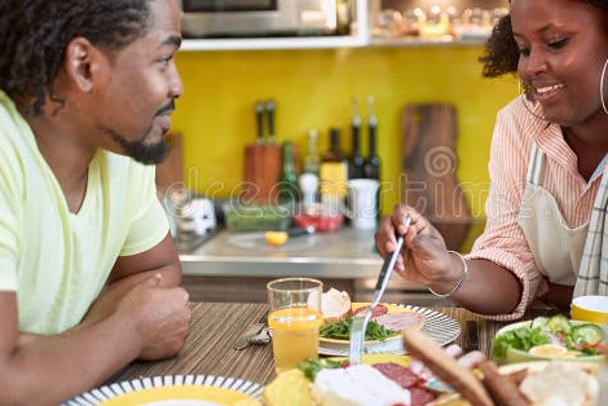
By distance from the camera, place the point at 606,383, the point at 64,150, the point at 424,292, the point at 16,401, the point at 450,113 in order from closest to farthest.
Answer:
the point at 606,383 → the point at 16,401 → the point at 64,150 → the point at 424,292 → the point at 450,113

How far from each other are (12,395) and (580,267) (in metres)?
1.13

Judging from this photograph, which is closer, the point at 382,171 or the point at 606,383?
the point at 606,383

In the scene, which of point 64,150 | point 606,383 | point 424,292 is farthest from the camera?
point 424,292

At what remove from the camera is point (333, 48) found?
3551 millimetres

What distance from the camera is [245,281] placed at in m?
3.00

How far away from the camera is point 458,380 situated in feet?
3.30

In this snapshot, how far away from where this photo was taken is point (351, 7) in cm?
316

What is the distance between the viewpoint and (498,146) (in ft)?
6.71

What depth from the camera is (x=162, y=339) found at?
1426mm

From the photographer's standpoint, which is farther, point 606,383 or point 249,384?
point 249,384

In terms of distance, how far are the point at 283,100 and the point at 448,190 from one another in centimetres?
74

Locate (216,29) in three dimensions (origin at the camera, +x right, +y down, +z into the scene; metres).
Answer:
(-0.30, -0.60, 3.13)

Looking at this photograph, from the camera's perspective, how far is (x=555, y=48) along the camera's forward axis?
1744 millimetres

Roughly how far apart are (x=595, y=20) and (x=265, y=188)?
79.5 inches

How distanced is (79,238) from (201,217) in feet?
6.23

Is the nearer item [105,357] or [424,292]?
[105,357]

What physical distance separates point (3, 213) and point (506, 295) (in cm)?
98

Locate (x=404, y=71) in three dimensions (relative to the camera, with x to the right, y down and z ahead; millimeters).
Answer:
(388, -508, 3497)

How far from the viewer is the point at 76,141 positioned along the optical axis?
1441 millimetres

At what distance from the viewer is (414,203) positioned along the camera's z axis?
349cm

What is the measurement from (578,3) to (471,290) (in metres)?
0.59

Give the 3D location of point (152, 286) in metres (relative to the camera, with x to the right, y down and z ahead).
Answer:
(-0.25, 0.14, 1.51)
